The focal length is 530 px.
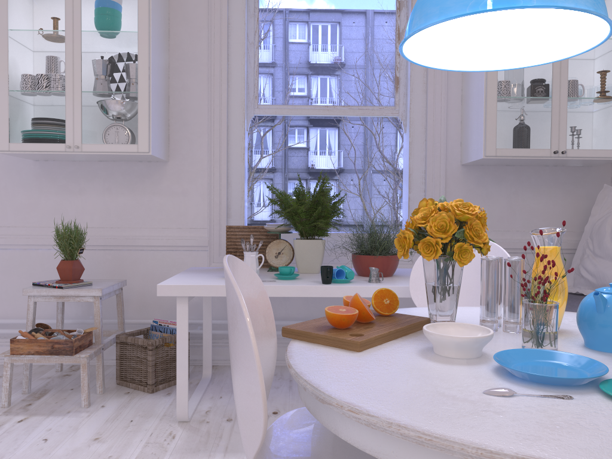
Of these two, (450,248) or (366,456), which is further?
(450,248)

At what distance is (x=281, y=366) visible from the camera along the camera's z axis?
3202 mm

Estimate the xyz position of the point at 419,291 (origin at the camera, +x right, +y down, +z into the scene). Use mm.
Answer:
(449, 247, 2092)

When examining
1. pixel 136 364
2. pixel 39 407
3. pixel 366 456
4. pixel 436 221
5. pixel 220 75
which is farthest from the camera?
pixel 220 75

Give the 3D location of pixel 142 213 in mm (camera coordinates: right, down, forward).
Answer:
(-1002, -101, 3248)

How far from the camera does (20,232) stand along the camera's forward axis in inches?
127

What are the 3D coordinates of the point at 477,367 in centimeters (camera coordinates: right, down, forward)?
(33, 27, 103)

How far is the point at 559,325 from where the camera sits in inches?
52.9

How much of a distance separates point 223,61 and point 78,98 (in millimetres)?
879

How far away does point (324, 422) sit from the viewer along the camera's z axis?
3.05ft

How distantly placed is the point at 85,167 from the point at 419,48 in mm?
2309

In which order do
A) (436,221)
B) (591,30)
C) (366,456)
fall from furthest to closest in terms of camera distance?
(591,30), (436,221), (366,456)

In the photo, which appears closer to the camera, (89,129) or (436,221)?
(436,221)

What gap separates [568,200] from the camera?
130 inches

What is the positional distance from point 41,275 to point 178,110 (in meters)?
1.32

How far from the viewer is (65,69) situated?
282 cm

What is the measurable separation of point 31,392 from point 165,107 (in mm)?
1720

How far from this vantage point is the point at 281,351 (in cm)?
328

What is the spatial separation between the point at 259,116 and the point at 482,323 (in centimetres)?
555

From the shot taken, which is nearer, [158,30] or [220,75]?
[158,30]

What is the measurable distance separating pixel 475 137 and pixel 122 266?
7.32 ft

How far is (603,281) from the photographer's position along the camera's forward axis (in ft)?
9.43

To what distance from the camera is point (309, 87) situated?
3.39 m
